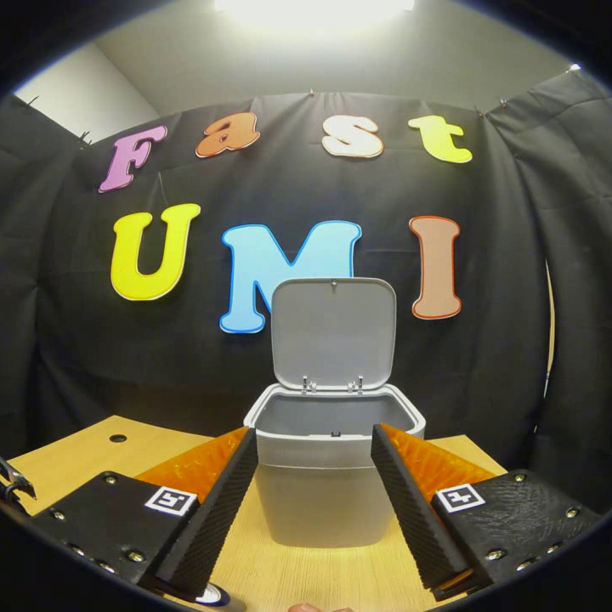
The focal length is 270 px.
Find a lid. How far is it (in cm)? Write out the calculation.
Position in the image: (334, 313)
Opposite edges: (271, 334), (394, 334)
Apparent span = 394 − 271 = 123 px
Actual span ≈ 19.0 cm
Distance = focal length × actual span ÷ apparent span = 270 × 19.0 ÷ 123 = 41.7 cm
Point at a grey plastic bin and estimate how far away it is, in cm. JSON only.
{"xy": [315, 413], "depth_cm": 41.8}
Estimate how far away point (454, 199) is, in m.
0.61
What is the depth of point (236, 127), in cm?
62.3
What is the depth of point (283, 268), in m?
0.60
